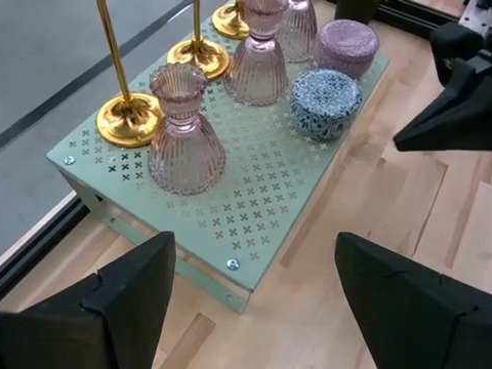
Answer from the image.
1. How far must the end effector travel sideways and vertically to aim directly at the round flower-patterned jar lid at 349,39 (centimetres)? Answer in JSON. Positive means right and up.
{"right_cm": 11.1, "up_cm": 8.2}
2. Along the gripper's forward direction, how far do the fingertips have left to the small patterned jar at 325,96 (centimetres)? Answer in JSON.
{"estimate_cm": 20.4}
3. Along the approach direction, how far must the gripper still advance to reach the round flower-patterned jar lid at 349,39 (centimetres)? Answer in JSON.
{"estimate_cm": 26.6}
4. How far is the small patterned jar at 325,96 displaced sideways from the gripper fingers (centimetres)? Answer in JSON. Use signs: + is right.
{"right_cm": 7.5}
